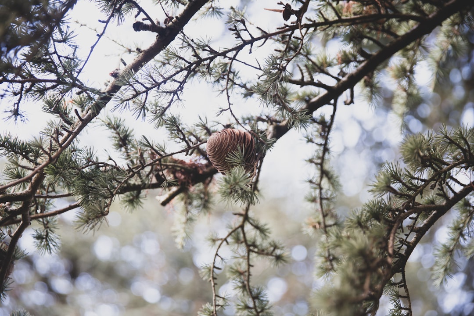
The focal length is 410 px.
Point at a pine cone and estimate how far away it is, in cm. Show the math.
Position in the image: (230, 146)
Opposite edges: (206, 147), (254, 149)
Size in the image = √((254 − 206)² + (149 − 147)²) = 48 px
Real size ≈ 5.8 cm
Distance from the camera = focal length × real size / size in the image = 410 × 5.8 / 48 = 49.5 cm
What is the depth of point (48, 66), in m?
0.448
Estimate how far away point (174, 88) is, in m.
0.497
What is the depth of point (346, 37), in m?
0.628
